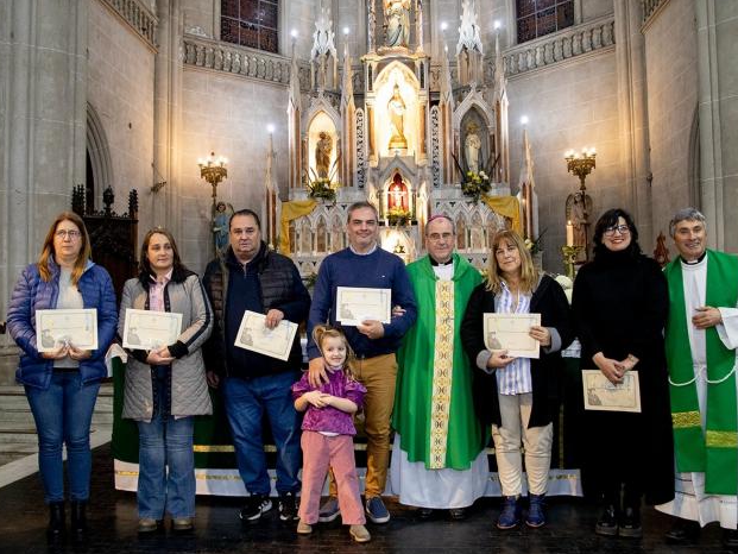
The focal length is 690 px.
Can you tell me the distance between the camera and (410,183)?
41.9 ft

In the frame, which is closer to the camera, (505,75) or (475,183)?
(475,183)

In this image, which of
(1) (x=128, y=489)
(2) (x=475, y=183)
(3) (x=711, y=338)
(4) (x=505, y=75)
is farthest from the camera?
(4) (x=505, y=75)

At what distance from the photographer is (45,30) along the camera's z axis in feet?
27.0

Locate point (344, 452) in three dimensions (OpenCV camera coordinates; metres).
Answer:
(-0.14, 0.99, 3.89)

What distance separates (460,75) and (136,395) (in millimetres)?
11613

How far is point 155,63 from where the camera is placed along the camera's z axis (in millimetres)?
13303

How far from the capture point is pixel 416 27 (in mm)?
14010

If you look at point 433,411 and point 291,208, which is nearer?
point 433,411

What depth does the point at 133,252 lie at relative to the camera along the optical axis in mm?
9869

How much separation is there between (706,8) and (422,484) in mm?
7221

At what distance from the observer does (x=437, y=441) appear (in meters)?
4.21

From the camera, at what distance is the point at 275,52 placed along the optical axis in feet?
50.2

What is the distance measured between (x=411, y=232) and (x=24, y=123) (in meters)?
6.52

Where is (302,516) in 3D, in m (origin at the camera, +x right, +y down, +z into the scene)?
(-0.38, 1.35, 3.91)

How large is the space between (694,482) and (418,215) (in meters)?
8.99

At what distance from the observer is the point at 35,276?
387 centimetres

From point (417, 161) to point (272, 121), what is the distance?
149 inches

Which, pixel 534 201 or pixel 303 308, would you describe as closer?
pixel 303 308

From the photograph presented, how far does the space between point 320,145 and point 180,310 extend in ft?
33.5

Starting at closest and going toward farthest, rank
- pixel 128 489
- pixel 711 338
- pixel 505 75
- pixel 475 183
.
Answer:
pixel 711 338
pixel 128 489
pixel 475 183
pixel 505 75

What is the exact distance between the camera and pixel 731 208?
8.20 m

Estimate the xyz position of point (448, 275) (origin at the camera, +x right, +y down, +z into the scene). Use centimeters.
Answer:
(50, -1, 438)
